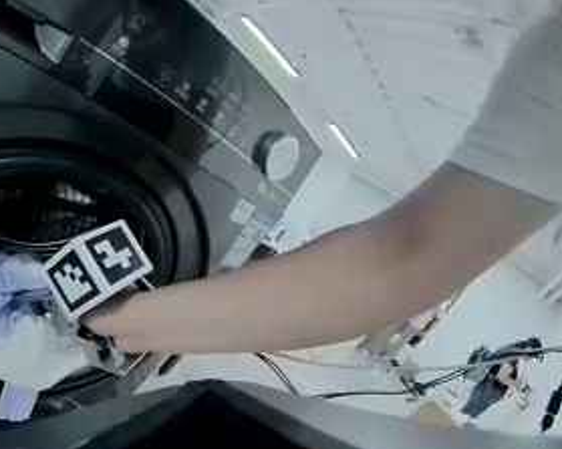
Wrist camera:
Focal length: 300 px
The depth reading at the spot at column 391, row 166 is 5.31 m.
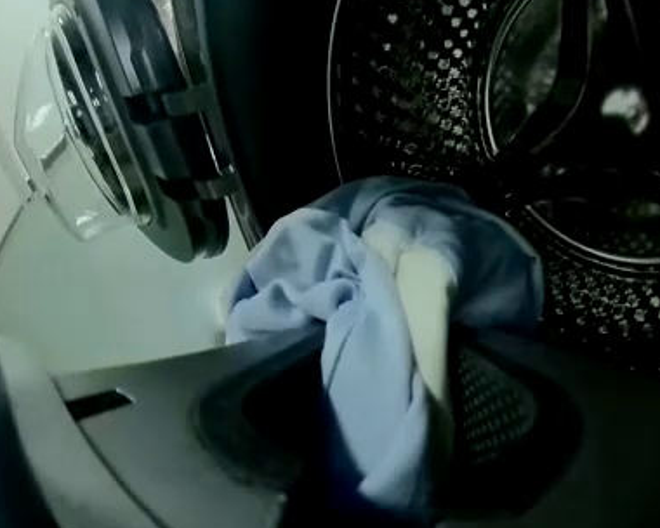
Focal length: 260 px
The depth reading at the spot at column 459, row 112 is 0.37 m.
